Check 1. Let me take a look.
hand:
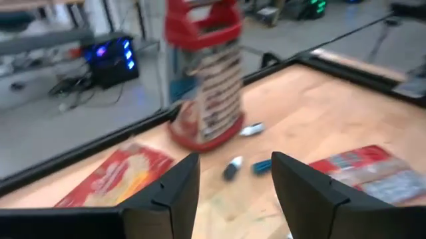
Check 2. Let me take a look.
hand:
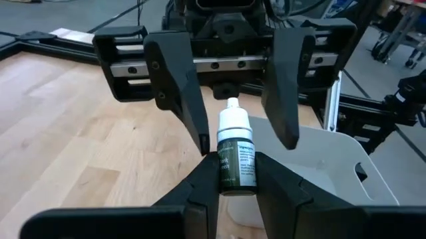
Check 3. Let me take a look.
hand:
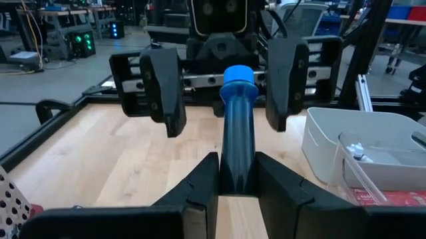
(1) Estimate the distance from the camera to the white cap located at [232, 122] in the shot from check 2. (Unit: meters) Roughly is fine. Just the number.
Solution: 0.1
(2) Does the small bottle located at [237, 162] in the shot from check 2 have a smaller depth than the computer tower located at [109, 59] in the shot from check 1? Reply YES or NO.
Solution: YES
